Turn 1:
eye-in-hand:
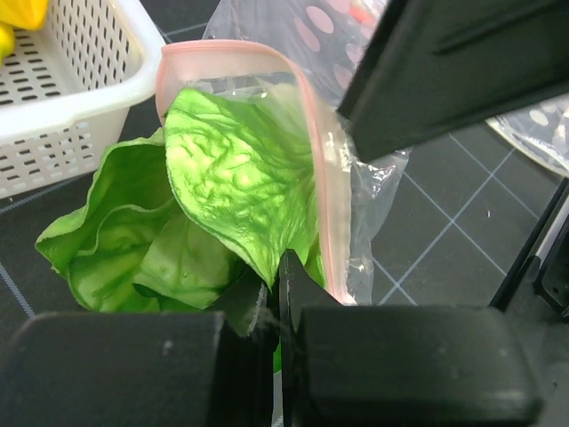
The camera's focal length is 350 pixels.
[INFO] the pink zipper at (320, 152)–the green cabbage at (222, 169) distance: 4 cm
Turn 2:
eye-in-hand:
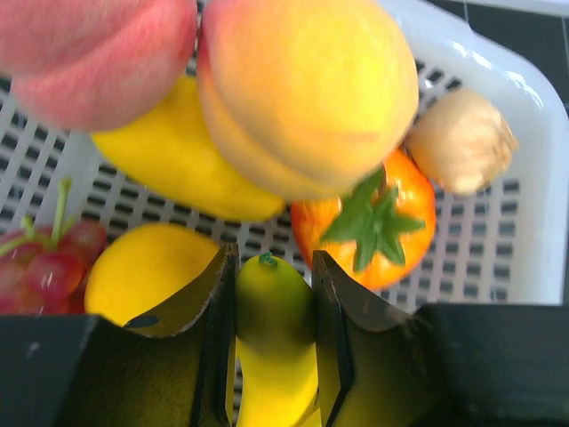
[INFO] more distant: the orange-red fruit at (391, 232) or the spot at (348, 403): the orange-red fruit at (391, 232)
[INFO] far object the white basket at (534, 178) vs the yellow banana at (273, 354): the white basket
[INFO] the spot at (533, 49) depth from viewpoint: 30 cm
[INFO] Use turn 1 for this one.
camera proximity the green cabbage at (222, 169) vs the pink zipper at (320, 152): the green cabbage
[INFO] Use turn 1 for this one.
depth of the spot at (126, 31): 20 cm
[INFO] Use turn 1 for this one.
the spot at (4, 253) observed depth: 21 cm
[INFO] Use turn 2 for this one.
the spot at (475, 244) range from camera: 18 cm
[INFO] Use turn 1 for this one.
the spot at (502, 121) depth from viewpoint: 44 cm
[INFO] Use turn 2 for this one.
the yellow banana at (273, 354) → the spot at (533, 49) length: 34 cm
